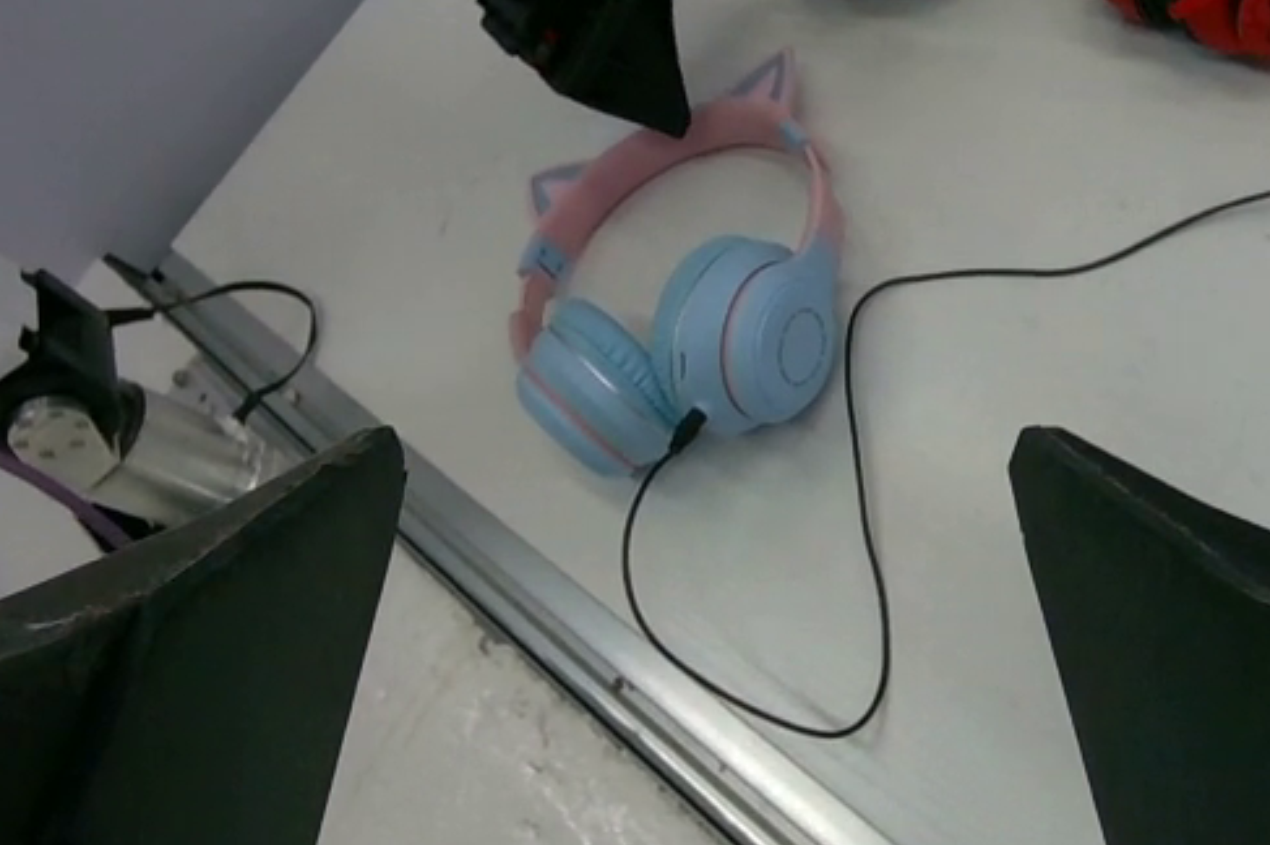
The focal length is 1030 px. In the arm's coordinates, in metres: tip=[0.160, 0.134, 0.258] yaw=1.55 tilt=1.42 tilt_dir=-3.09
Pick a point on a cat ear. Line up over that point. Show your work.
Cat ear: at (773, 84)
Where the gripper would land: (1067, 714)
Offset right in the image ≈ -0.092 m
Offset up in the image ≈ 0.321 m
Image right, in the arm's axes = (cos(yaw), sin(yaw)) = (cos(1.55), sin(1.55)) = (0.021, 1.000)
Image up, in the arm's axes = (-sin(yaw), cos(yaw)) = (-1.000, 0.021)
Move = offset right * image right + offset up * image up = -0.092 * (0.021, 1.000) + 0.321 * (-1.000, 0.021) = (-0.323, -0.085) m
Goal = tip + move = (0.160, 0.134) + (-0.323, -0.085) = (-0.163, 0.049) m
Distance to move = sqrt((-0.323)^2 + (-0.085)^2) = 0.334 m
Lined up before the move (within 0.02 m)? 0.334 >= 0.02, so no
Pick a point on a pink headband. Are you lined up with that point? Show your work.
Pink headband: at (577, 196)
Where the gripper would land: (1067, 714)
Offset right in the image ≈ -0.208 m
Offset up in the image ≈ 0.282 m
Image right, in the arm's axes = (cos(yaw), sin(yaw)) = (cos(1.55), sin(1.55)) = (0.021, 1.000)
Image up, in the arm's axes = (-sin(yaw), cos(yaw)) = (-1.000, 0.021)
Move = offset right * image right + offset up * image up = -0.208 * (0.021, 1.000) + 0.282 * (-1.000, 0.021) = (-0.286, -0.202) m
Goal = tip + move = (0.160, 0.134) + (-0.286, -0.202) = (-0.126, -0.068) m
Distance to move = sqrt((-0.286)^2 + (-0.202)^2) = 0.350 m
Lined up (within 0.02 m)? 0.350 >= 0.02, so no
